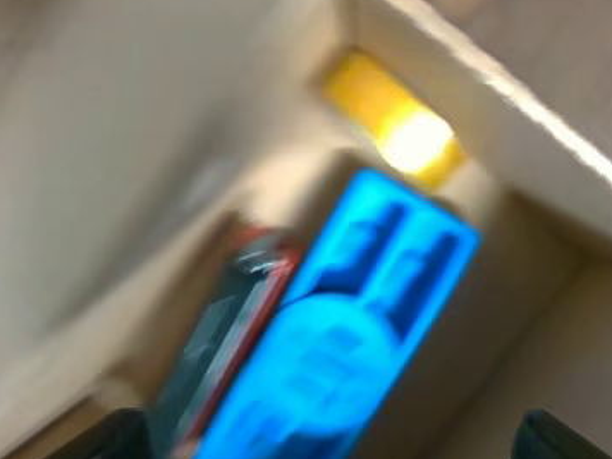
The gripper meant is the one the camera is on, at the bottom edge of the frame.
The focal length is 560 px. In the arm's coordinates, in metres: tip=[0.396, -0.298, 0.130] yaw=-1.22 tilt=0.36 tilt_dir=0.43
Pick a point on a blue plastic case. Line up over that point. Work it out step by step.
Blue plastic case: pixel (373, 284)
Spot straight below the gripper: (332, 304)
Gap right in the picture ≈ 0.015 m
Gap up in the picture ≈ 0.007 m
Picture right, in the arm's axes = (cos(yaw), sin(yaw)) = (cos(-1.22), sin(-1.22)) = (0.344, -0.939)
Picture up, in the arm's axes = (-sin(yaw), cos(yaw)) = (0.939, 0.344)
Move = gap right * picture right + gap up * picture up = 0.015 * (0.344, -0.939) + 0.007 * (0.939, 0.344) = (0.012, -0.012) m
New position = tip + move = (0.396, -0.298) + (0.012, -0.012) = (0.408, -0.310) m
Length of the move = sqrt(0.012^2 + (-0.012)^2) = 0.017 m
Lined up already (within 0.02 m)? 0.017 < 0.02, so yes
